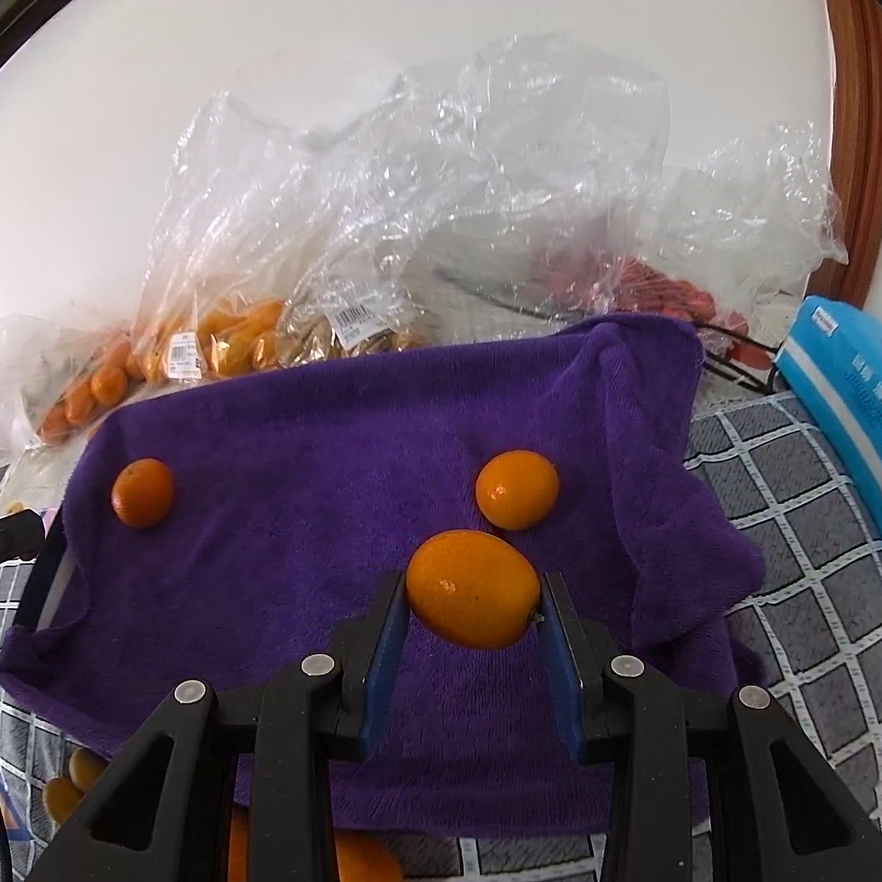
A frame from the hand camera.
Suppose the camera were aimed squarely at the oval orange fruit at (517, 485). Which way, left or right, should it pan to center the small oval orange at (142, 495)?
left
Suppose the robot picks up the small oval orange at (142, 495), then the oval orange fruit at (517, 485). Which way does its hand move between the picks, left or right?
right
